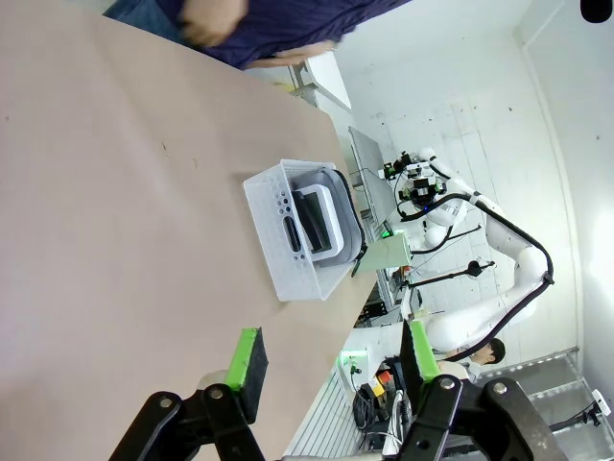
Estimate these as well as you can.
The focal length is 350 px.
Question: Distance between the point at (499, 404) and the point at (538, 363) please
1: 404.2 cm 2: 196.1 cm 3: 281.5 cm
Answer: 1

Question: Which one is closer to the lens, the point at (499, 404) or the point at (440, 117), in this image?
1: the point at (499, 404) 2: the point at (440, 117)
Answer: 1

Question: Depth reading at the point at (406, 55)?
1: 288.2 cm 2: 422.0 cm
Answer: 1

